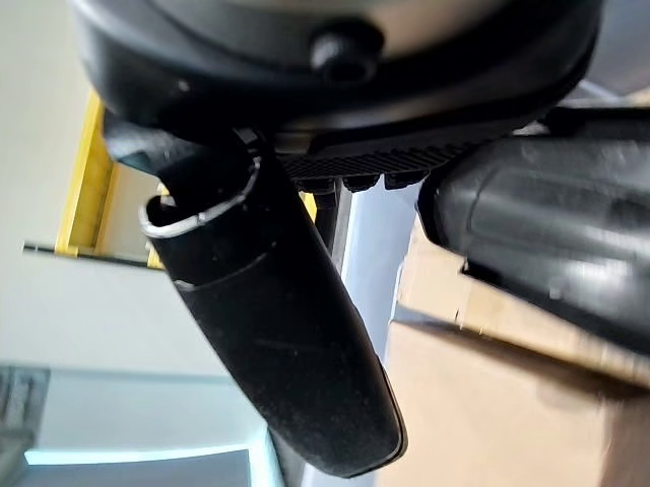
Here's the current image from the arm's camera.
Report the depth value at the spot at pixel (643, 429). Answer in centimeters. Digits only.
17.6
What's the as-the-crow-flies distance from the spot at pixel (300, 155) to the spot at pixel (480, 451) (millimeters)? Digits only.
308
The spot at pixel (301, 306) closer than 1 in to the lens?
No
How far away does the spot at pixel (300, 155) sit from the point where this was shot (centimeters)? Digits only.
6.8
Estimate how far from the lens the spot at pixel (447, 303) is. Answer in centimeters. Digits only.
35.3
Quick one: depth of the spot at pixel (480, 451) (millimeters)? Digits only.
263
